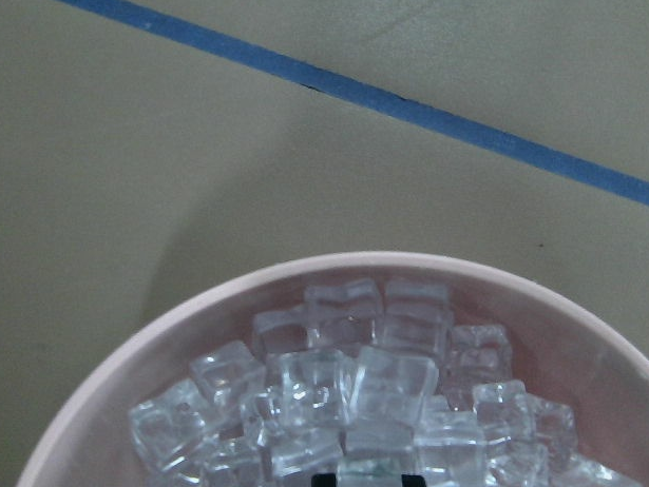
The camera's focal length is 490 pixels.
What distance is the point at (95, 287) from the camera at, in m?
~0.221 m.
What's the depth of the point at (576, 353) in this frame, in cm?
~14.8 cm.
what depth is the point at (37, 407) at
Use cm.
~22.3 cm.
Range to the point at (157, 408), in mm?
~170 mm.
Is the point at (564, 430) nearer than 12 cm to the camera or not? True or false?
False.
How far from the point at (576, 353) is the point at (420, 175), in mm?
~103 mm.
